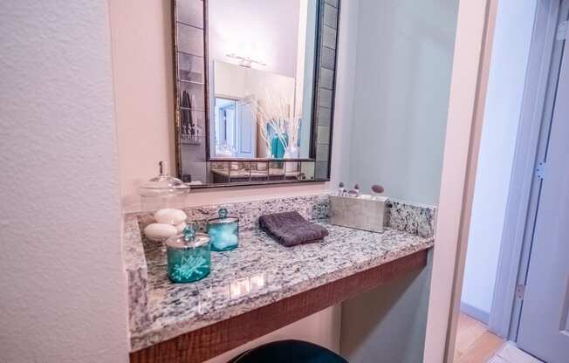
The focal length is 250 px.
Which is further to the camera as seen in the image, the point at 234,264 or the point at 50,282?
the point at 234,264

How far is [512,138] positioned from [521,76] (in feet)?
1.25

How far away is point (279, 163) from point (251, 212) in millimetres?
215

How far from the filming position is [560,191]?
136cm

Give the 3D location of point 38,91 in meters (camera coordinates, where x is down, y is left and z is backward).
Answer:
(-0.10, 0.28, -0.28)

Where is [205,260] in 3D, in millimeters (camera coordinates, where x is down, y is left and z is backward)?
(173, 173, -542)

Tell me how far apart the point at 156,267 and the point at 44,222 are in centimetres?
33

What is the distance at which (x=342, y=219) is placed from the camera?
37.9 inches

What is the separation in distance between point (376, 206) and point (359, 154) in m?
0.29

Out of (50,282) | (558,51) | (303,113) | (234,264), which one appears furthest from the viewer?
(558,51)

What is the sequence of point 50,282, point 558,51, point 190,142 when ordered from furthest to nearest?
point 558,51 → point 190,142 → point 50,282

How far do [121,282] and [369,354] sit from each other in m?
1.11

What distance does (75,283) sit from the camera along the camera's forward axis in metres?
0.31

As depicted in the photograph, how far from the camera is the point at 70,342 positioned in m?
0.31

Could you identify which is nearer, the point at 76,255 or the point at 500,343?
the point at 76,255

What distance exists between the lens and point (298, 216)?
913mm

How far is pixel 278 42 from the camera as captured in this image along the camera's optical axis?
917 millimetres

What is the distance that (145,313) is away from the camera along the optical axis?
39cm

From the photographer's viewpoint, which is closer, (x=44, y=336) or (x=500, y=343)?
(x=44, y=336)

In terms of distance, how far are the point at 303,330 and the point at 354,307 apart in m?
0.25

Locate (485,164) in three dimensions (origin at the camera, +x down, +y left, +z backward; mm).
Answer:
(-120, -1424, -1758)

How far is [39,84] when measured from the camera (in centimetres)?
28

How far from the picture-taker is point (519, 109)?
61.2 inches
